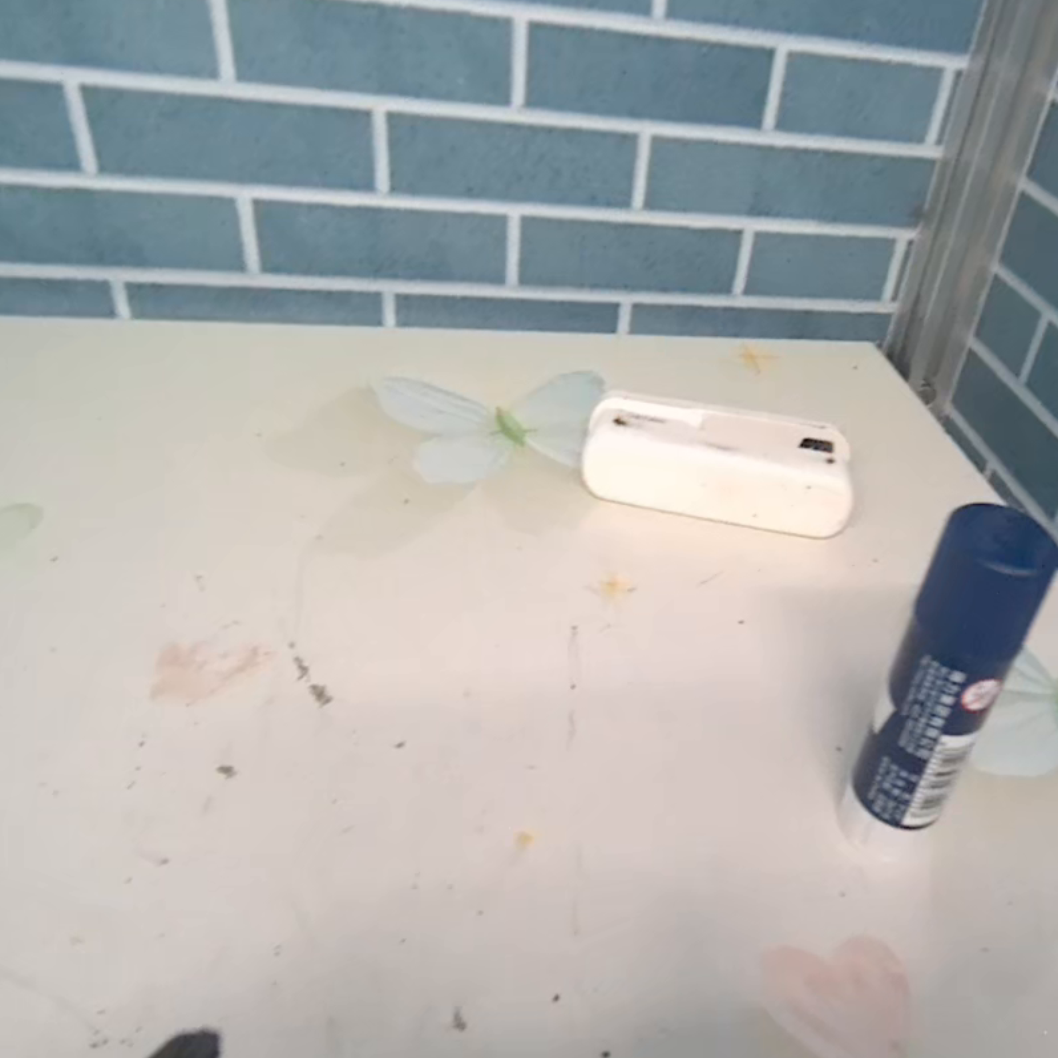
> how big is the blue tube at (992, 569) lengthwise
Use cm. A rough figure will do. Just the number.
9
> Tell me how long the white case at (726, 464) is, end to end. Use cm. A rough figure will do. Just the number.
10
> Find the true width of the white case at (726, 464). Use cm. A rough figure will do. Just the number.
4
